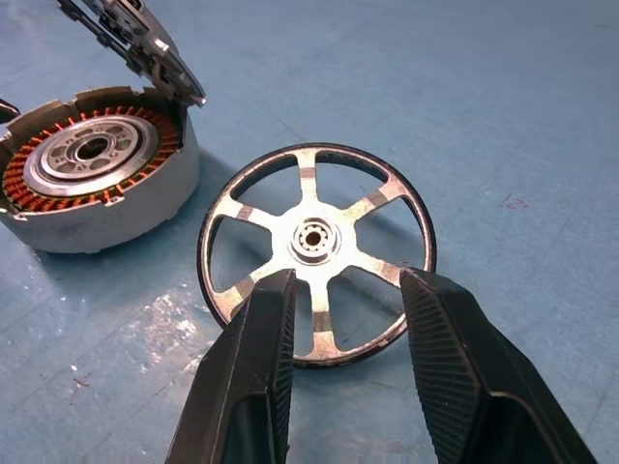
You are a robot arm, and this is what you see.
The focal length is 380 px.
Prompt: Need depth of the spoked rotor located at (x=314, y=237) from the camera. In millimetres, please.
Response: 135 mm

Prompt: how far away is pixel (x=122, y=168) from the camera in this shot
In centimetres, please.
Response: 17.3 cm

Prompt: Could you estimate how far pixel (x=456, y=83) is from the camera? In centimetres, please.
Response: 26.8 cm

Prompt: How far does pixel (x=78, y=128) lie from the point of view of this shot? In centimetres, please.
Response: 19.4 cm

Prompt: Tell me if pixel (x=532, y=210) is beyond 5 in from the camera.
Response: Yes

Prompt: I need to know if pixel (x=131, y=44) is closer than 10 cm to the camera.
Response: No

